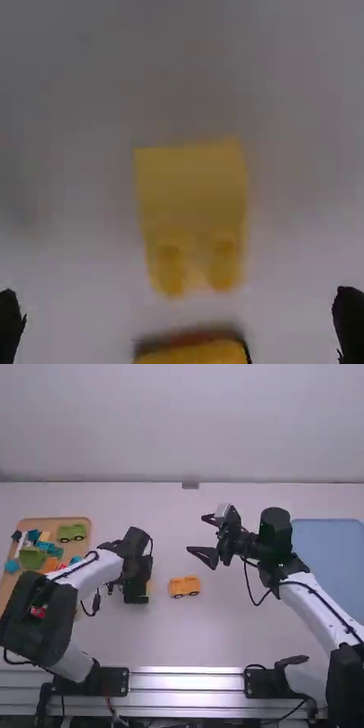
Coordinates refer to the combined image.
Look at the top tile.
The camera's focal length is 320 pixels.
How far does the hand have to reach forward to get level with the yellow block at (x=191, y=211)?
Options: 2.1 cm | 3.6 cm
2.1 cm
